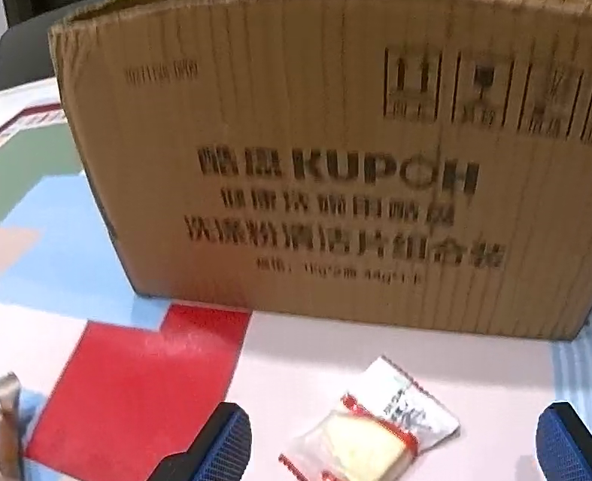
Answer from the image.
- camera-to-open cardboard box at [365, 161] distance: 15.4 centimeters
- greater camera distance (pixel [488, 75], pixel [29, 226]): Pixel [29, 226]
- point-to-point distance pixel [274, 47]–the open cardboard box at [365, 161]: 4.9 centimeters
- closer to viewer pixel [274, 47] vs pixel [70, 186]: Pixel [274, 47]
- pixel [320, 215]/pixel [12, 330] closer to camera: Pixel [320, 215]
